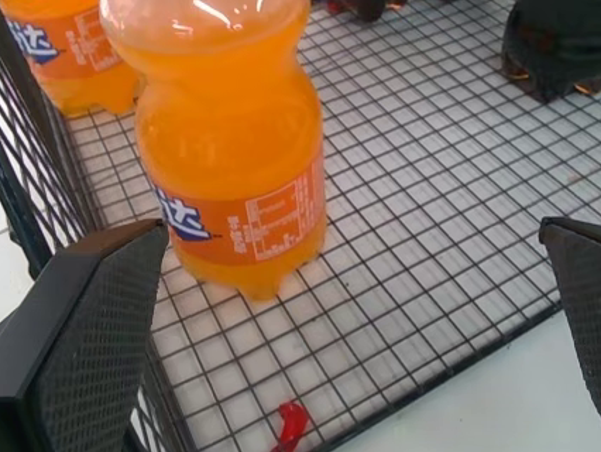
depth difference (the point at <390, 9> farther than the point at <425, 212>) (mm): 112
the point at <328, 324> z-depth (mm): 221
the point at <86, 84> depth (from camera) (mm): 286
the point at <28, 41> distance to camera (mm): 264
